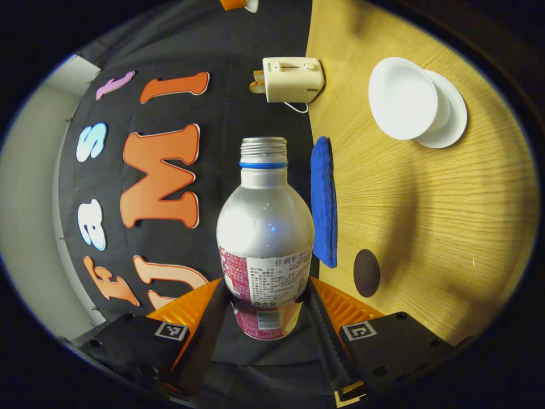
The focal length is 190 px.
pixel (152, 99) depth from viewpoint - 46.9 centimetres
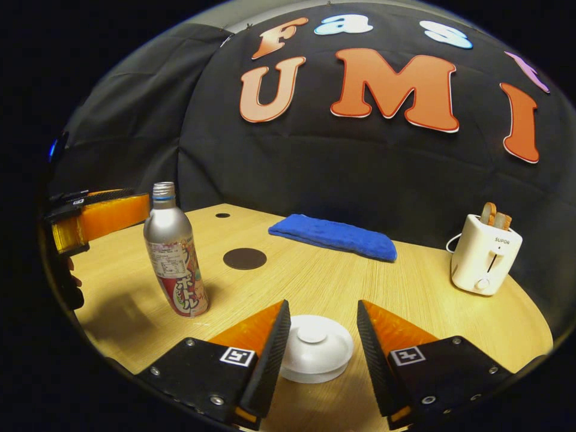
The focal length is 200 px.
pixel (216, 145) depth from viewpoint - 78.0 centimetres
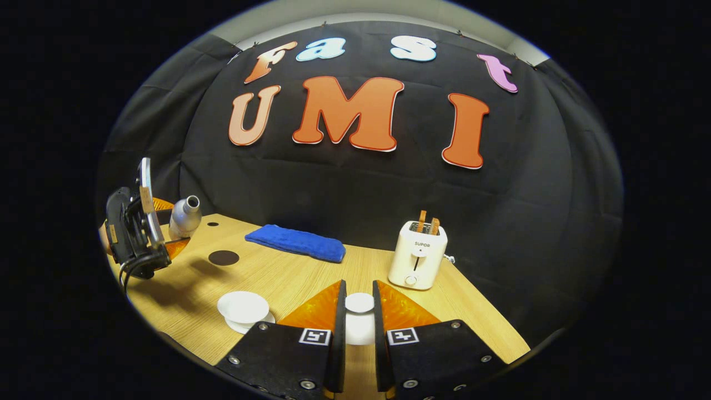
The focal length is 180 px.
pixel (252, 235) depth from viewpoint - 56.4 centimetres
